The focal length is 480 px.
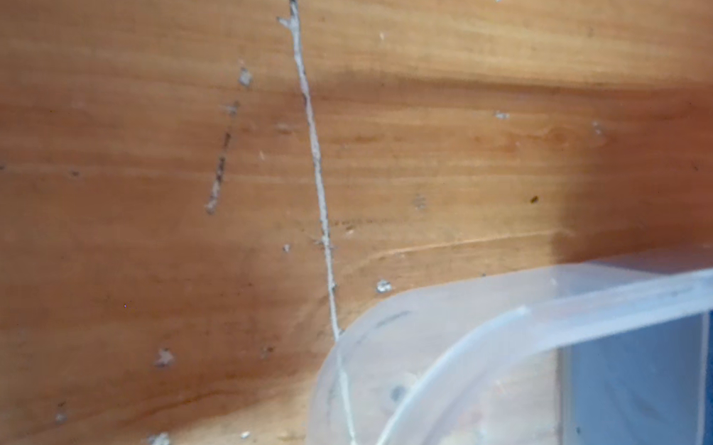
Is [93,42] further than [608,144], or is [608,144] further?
[608,144]

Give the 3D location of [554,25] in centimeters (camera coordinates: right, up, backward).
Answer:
(5.7, 5.3, -14.1)

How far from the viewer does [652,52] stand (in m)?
0.157

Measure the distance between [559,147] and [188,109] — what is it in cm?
10.5

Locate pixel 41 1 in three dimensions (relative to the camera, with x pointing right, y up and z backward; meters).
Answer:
(-0.060, 0.039, -0.093)

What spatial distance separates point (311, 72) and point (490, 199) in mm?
60

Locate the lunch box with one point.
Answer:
[628, 283]

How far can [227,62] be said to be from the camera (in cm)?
10.7

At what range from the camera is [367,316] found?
0.406 ft

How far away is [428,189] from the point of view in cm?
12.8

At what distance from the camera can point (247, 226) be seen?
111 millimetres

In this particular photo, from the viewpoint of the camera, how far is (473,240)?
0.135 m

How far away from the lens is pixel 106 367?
3.98 inches

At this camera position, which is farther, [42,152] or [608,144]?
[608,144]

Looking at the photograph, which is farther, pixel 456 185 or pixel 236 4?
pixel 456 185

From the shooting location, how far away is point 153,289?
10.4cm

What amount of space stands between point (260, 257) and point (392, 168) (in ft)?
0.130

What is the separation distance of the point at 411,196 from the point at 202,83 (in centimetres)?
5.7
